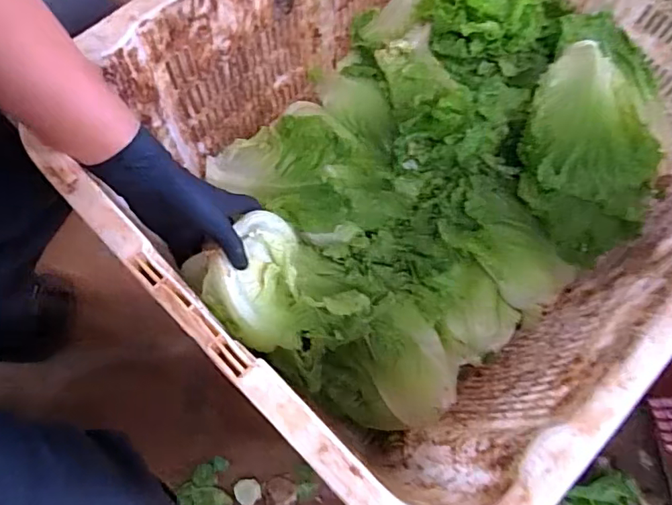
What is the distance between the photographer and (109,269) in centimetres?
73.2

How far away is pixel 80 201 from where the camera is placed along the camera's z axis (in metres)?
0.358

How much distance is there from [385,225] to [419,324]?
4.95 inches

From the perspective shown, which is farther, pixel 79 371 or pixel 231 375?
pixel 79 371

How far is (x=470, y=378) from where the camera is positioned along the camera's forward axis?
67.0 centimetres

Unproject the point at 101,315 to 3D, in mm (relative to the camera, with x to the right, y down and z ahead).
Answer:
(-323, 87, 701)

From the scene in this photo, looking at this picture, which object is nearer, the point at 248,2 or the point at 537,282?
the point at 248,2

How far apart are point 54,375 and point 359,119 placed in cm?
50.9

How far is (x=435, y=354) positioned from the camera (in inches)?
23.66

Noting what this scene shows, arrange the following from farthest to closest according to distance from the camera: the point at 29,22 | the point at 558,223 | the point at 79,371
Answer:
the point at 79,371 → the point at 558,223 → the point at 29,22

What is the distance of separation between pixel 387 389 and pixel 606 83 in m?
0.419

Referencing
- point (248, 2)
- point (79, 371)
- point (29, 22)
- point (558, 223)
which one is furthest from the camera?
point (79, 371)

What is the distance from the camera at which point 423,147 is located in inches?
24.12

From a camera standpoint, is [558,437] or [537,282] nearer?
[558,437]

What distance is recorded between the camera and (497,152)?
2.056ft

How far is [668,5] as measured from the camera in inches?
25.82

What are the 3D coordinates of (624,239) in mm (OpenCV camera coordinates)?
(305, -14, 554)

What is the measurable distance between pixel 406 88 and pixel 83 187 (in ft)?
1.246

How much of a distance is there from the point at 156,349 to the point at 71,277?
0.164 metres

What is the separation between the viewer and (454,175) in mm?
618

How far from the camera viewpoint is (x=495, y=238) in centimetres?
62.1

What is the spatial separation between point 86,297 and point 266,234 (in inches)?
14.05

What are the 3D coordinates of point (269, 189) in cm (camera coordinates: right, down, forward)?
(-8.1, -7.6, 62.9)
